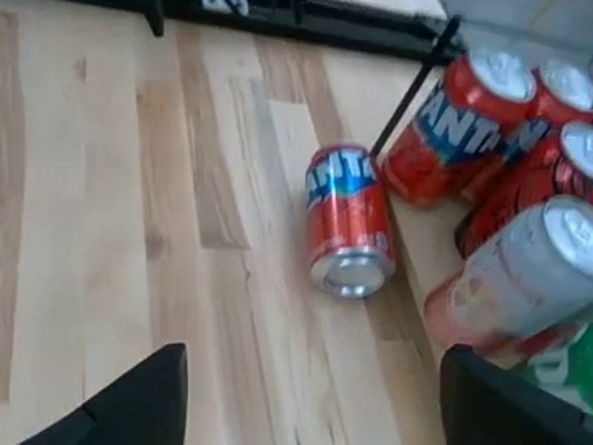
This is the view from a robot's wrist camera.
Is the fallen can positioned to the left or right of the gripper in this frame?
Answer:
Right.
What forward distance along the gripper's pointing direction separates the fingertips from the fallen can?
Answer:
27.6 cm.
